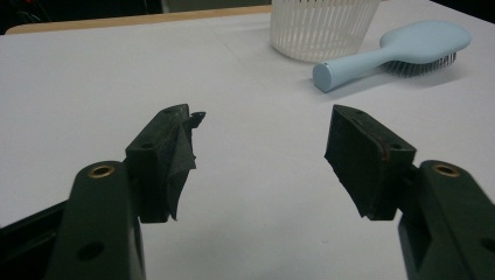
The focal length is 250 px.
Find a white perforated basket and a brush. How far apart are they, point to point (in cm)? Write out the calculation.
White perforated basket: at (319, 27), depth ≈ 28.0 cm
Brush: at (419, 47), depth ≈ 28.7 cm
Offset in the image plane ≈ 11.9 cm
Depth offset = 28.7 − 28.0 = 0.7 cm
Total distance = √(offset in the image plane² + depth offset²) = √(11.9² + 0.7²) = 11.9 cm
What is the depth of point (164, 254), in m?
0.140
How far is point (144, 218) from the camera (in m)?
0.082
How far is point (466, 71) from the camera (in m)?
0.330
